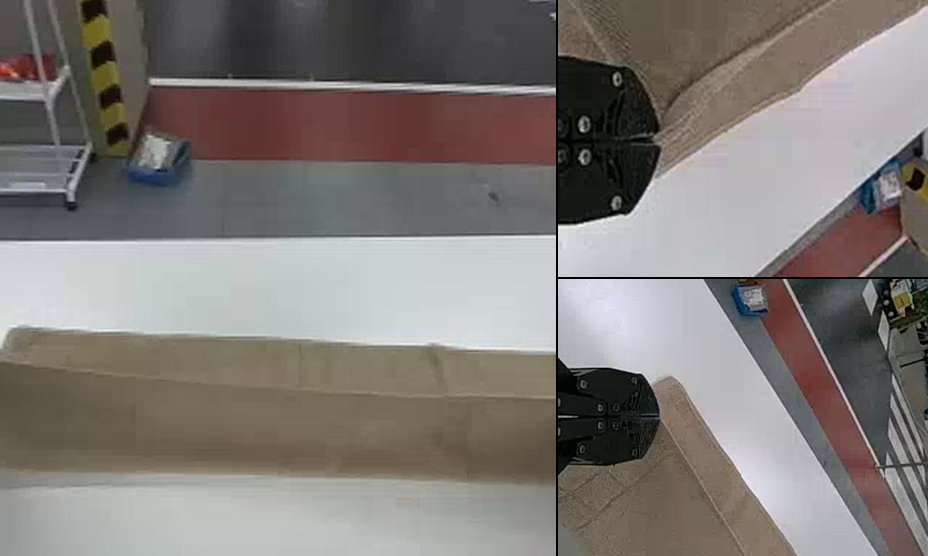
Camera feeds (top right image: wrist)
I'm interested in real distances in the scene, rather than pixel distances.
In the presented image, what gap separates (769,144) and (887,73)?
0.18m

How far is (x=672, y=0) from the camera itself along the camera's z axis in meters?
0.29

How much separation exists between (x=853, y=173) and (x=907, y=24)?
0.703ft

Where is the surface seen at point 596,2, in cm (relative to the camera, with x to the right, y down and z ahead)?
(-9.0, -8.5, 28.0)

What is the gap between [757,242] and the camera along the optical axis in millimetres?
542

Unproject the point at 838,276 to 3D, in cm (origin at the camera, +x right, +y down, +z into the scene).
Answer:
(63.1, 90.6, 274.9)

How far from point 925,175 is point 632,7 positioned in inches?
92.11

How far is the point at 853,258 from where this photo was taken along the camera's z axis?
274.9 cm

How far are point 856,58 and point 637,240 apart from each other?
0.963 feet

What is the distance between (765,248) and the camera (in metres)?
0.56

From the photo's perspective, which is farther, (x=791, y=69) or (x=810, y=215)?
(x=810, y=215)

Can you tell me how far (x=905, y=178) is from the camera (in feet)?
7.87

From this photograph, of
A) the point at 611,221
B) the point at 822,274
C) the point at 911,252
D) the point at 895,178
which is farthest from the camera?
the point at 911,252

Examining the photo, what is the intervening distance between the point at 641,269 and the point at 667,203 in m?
0.08

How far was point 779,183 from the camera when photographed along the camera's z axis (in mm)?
502

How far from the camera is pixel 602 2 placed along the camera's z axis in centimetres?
28.1

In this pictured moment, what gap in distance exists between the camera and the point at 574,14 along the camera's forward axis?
285 mm

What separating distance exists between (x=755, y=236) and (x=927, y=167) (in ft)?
6.87

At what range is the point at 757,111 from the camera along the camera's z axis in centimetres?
40.6

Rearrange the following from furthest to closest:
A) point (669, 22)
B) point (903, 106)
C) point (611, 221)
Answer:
point (903, 106), point (611, 221), point (669, 22)

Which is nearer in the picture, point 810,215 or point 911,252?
point 810,215

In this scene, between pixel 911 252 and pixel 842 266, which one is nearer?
pixel 842 266

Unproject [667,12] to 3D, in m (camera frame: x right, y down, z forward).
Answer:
(-0.048, -0.082, 0.285)
